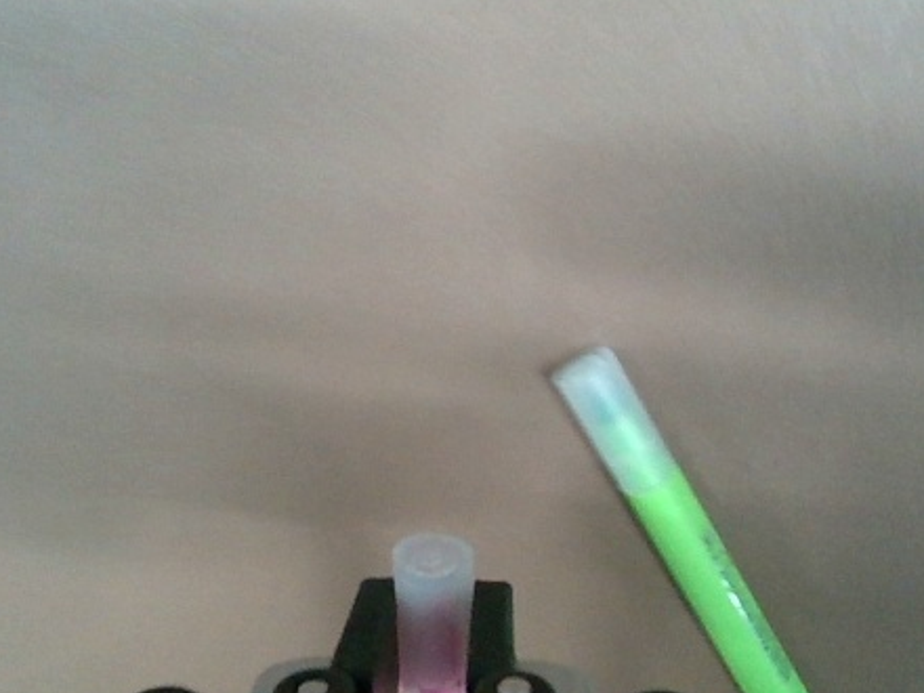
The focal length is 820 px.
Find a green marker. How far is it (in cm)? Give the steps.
Pixel: (593, 383)
Opposite edges: (668, 567), (718, 536)
Apparent size = sqrt((718 - 668)**2 + (567 - 536)**2) = 59 px
Actual size ~ 1.6 cm
Distance = focal length * actual size / apparent size = 820 * 1.6 / 59 = 22.2 cm
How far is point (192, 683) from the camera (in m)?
0.250
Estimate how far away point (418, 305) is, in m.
0.206
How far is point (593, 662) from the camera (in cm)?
24.2
